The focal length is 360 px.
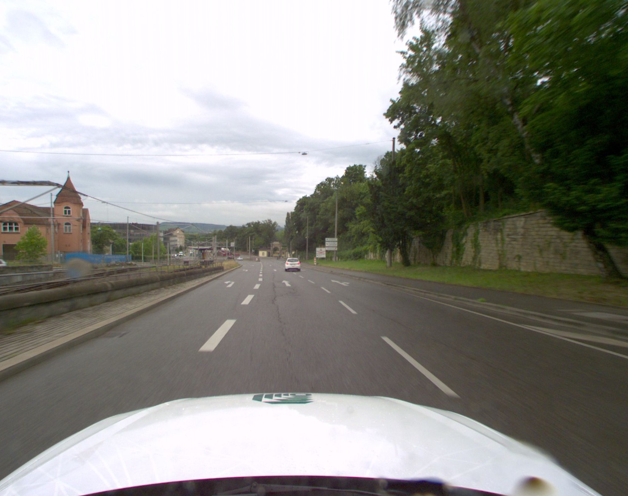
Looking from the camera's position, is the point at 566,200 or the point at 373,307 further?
the point at 566,200

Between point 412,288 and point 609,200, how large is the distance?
7.03 m

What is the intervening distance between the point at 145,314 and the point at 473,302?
9.63m

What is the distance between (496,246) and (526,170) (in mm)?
10638

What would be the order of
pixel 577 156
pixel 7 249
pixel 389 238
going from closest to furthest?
1. pixel 577 156
2. pixel 389 238
3. pixel 7 249

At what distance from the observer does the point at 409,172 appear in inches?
1035

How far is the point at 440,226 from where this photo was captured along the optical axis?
27748mm

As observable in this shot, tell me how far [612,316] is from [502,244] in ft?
47.9

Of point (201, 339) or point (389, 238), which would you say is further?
point (389, 238)

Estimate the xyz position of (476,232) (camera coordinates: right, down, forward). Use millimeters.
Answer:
(10356, -944, 24781)

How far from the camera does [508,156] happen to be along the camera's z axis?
1352 centimetres

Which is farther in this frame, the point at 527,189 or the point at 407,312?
the point at 527,189

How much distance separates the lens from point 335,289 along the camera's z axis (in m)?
16.6

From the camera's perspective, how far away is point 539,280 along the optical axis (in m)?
15.8

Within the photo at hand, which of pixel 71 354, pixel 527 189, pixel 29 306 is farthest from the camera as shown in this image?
pixel 527 189

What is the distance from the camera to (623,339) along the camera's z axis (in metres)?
6.99

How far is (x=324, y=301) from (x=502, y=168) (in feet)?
25.2

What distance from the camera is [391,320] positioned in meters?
8.59

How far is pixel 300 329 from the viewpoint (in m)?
7.44

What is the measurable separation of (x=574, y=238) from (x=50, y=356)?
19.9 metres

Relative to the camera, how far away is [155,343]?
604 cm

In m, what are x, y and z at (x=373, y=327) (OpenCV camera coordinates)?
(1.19, 1.65, 7.68)

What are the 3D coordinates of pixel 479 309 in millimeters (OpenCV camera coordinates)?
(4528, 1691, 10539)
